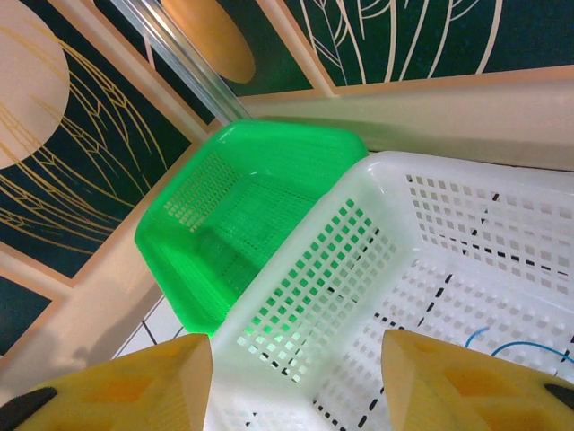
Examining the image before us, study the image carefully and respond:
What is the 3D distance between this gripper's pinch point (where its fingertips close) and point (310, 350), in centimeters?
25.3

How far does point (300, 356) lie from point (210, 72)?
1.609ft

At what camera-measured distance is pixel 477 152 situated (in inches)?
14.42

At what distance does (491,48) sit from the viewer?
271mm

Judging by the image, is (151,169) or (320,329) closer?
(320,329)

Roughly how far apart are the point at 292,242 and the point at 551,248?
19.0 cm

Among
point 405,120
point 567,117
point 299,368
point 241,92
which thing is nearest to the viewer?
point 567,117

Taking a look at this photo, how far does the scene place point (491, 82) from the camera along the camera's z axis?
0.293 meters

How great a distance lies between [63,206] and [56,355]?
25.5cm

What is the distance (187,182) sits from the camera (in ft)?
2.003

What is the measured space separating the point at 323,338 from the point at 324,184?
21.9 centimetres

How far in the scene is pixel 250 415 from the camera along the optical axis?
269mm

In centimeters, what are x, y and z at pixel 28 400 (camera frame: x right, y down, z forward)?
(-4.5, 3.2, 6.1)

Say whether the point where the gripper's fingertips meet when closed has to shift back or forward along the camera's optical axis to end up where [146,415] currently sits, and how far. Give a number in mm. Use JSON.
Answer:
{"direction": "back", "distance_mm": 36}

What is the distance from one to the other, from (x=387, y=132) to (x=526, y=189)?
236 mm

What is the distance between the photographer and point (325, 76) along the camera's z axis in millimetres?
431

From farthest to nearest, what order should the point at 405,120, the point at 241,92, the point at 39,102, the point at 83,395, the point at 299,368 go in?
the point at 241,92 → the point at 39,102 → the point at 405,120 → the point at 299,368 → the point at 83,395

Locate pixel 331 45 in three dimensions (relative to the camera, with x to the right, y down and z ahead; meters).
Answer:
(0.048, -0.187, 0.379)

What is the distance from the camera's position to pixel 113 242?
0.608m

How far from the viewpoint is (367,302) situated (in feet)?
1.127

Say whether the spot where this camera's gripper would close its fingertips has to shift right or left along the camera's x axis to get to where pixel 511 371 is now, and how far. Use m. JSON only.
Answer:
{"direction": "right", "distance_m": 0.041}

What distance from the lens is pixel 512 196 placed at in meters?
0.232

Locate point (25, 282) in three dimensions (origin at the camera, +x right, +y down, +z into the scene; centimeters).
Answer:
(-40.8, 9.8, 54.7)

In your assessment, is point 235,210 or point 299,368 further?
point 235,210

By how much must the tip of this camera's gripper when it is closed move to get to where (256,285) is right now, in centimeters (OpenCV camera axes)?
(-2.8, 2.3, 21.5)

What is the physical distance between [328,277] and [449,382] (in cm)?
26.2
